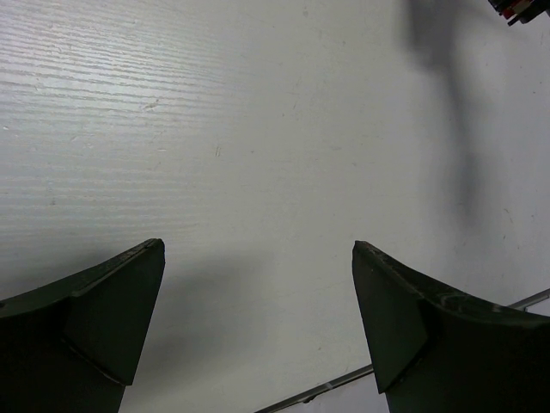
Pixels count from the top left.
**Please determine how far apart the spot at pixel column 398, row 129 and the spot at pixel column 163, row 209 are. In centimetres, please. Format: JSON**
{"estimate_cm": 22.4}

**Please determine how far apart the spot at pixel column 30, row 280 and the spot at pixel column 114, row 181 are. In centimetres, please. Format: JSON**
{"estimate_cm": 6.6}

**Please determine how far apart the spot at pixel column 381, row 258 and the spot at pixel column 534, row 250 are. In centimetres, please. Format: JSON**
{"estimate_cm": 53.6}

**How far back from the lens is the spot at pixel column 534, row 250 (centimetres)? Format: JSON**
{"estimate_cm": 50.8}

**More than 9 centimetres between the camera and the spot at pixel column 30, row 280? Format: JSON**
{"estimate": true}

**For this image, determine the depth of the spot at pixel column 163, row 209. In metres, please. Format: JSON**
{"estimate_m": 0.206}

